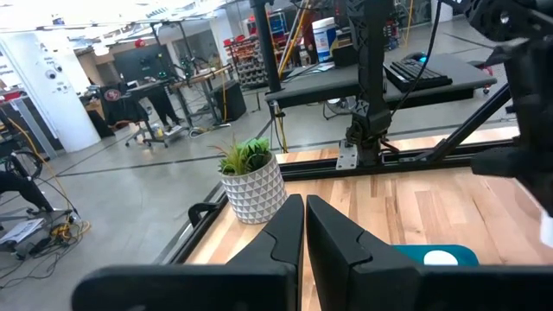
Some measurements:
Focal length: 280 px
How far away from the viewer does the spot at pixel (x=122, y=86) sit?
[A] 1.81 metres
[B] 3.64 metres
-> B
For the spot at pixel (x=430, y=196) and the spot at pixel (x=164, y=147), whose distance to the camera is larger?
[A] the spot at pixel (x=164, y=147)
[B] the spot at pixel (x=430, y=196)
-> A
How far does the spot at pixel (x=73, y=252) lie from the point of view of this shot?
[A] 9.02 metres
[B] 4.41 metres
[C] 2.15 metres
[D] 1.05 metres
-> C
Is the spot at pixel (x=11, y=130) nearer to the camera than the spot at pixel (x=137, y=79), or the other way round?
[A] the spot at pixel (x=137, y=79)
[B] the spot at pixel (x=11, y=130)
-> B
Please report the distance between the lens and the spot at pixel (x=49, y=240).
[A] 4.26 metres
[B] 2.38 metres
-> B
